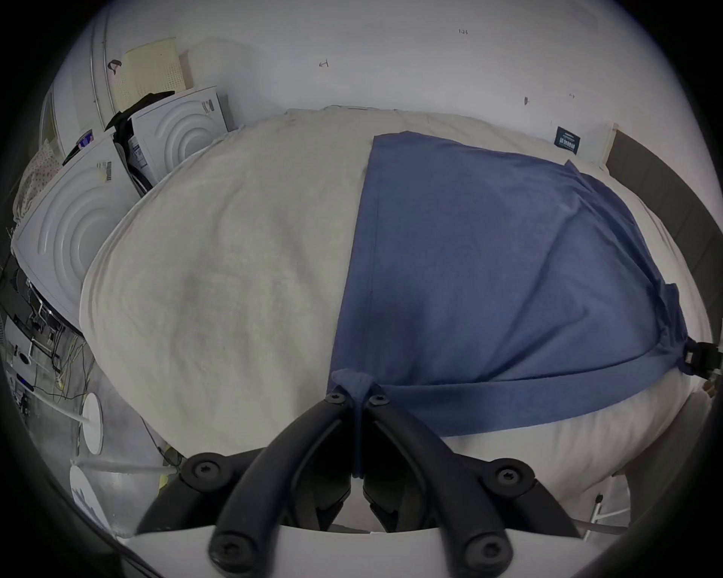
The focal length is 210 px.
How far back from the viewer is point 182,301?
15.9 cm

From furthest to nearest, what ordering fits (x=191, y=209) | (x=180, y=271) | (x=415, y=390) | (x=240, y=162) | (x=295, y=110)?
(x=295, y=110) → (x=240, y=162) → (x=191, y=209) → (x=180, y=271) → (x=415, y=390)

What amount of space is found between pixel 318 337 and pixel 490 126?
3.181ft

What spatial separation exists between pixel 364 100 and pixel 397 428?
1205mm

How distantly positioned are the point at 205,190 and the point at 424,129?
0.50m

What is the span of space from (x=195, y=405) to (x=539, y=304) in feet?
0.91

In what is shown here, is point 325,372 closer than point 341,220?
Yes

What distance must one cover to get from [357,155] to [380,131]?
0.18 meters

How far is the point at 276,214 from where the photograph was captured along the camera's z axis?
0.722 feet

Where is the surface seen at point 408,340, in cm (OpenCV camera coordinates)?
(3.0, 3.3, 13.4)

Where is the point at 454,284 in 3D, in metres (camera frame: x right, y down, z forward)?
(0.071, -0.004, 0.155)

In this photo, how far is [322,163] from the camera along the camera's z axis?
0.29 metres

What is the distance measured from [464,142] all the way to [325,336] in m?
0.49

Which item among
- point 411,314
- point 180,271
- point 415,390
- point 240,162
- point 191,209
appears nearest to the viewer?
point 415,390

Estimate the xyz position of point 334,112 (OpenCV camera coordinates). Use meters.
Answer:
(-0.110, -0.706, 0.655)

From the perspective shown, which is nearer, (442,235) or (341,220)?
(442,235)

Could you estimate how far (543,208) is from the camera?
0.688ft

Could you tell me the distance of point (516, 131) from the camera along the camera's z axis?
1.981ft

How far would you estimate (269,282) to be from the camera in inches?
6.51

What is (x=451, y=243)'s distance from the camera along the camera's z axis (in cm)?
17.8

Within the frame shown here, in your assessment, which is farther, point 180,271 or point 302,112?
point 302,112

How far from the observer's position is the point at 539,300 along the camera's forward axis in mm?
141

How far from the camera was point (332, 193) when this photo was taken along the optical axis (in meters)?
0.24
